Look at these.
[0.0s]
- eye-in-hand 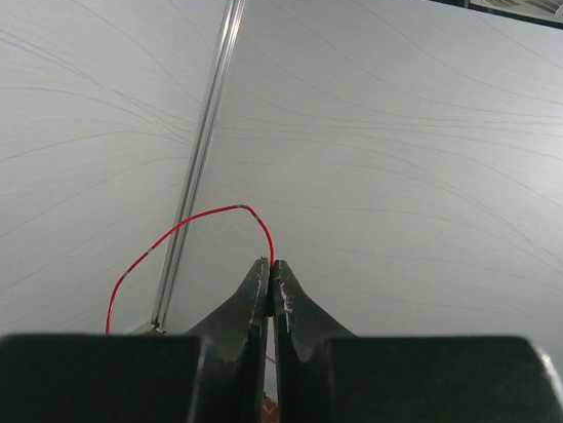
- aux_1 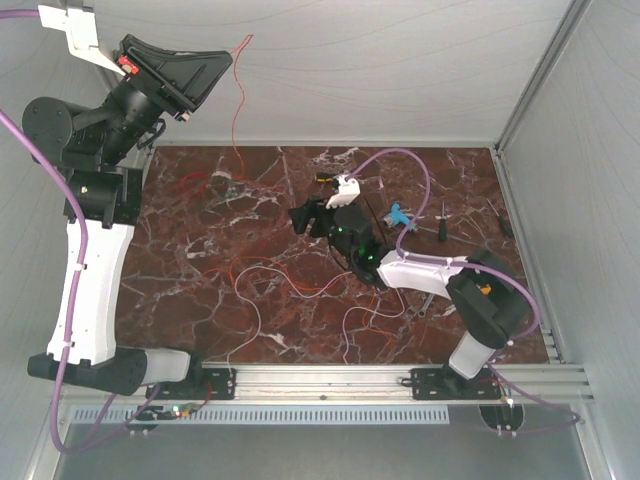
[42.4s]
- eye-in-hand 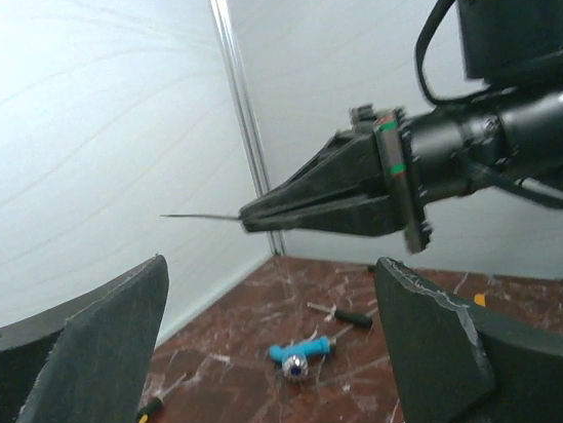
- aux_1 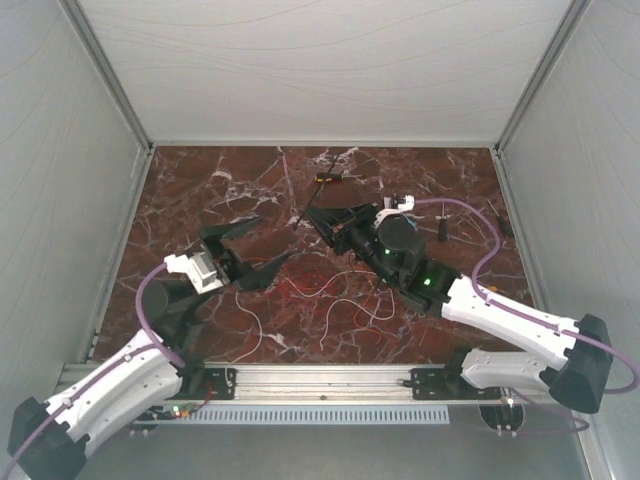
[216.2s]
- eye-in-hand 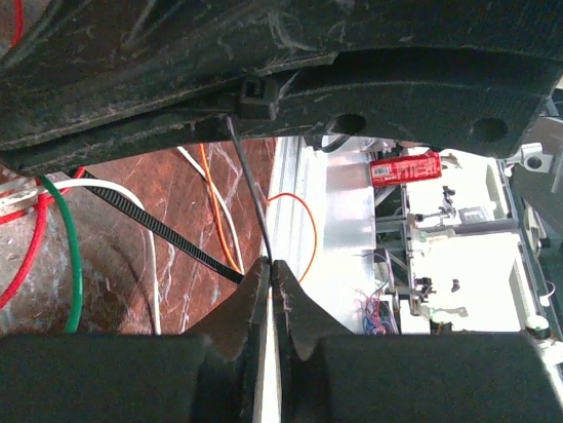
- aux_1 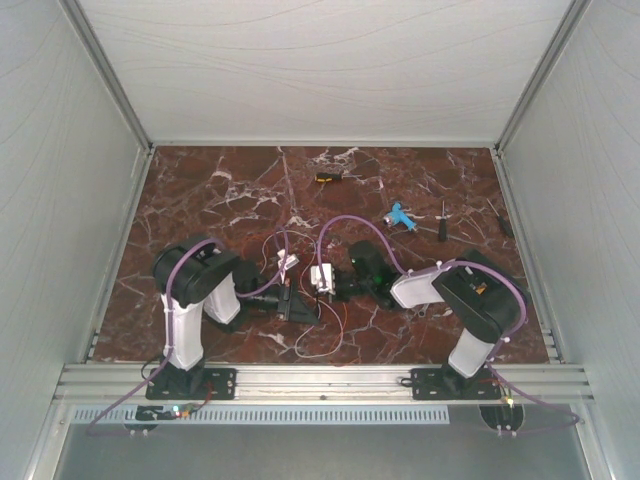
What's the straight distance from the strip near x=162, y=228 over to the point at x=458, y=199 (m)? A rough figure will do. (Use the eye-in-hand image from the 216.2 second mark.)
3.53 meters
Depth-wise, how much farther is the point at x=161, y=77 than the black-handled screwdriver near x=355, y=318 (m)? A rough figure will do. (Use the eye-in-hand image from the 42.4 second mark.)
0.11 meters
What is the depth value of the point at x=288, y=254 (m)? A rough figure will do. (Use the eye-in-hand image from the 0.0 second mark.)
0.93 meters
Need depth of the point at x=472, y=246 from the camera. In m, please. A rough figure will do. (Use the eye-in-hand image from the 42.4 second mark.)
0.78 meters
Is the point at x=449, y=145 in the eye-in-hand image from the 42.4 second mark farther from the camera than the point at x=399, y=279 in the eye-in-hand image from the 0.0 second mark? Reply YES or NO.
NO
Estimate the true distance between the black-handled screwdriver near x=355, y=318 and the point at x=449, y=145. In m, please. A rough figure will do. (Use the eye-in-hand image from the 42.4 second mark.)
0.50 meters
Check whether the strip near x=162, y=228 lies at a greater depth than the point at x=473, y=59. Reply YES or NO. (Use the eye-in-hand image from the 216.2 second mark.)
YES
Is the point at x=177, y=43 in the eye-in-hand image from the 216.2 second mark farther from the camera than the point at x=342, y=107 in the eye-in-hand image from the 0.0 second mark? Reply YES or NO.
NO
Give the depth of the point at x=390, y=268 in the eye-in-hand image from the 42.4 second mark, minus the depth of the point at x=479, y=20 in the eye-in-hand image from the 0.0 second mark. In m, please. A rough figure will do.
-0.57 meters
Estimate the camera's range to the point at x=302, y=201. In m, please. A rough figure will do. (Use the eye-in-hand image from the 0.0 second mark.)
0.89 meters
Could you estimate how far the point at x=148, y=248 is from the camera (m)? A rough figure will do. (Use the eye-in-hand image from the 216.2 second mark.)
0.15 meters
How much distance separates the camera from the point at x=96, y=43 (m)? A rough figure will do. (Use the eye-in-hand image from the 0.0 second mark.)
0.59 meters
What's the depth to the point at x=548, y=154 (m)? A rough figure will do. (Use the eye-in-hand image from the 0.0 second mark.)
0.70 meters
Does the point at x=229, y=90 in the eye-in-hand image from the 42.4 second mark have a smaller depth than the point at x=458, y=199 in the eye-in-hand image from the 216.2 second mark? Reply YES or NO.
YES
